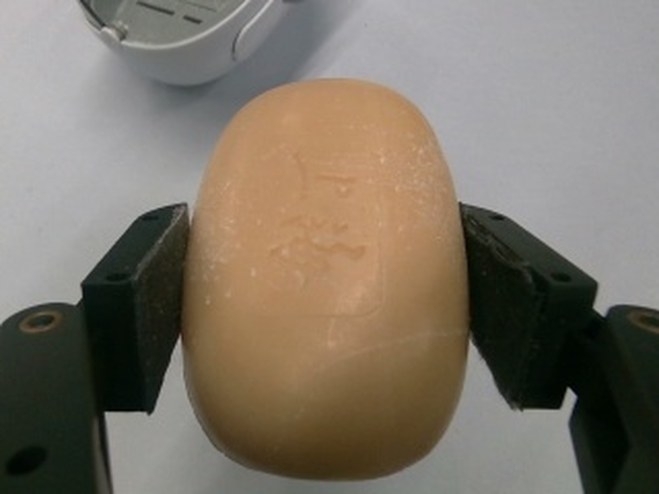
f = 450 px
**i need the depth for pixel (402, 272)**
Roughly 0.080 m.

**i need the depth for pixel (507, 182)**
Roughly 0.215 m.

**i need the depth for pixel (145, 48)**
Roughly 0.173 m.

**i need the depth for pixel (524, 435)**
Roughly 0.185 m.

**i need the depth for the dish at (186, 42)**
Roughly 0.175 m.

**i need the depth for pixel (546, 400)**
Roughly 0.081 m.

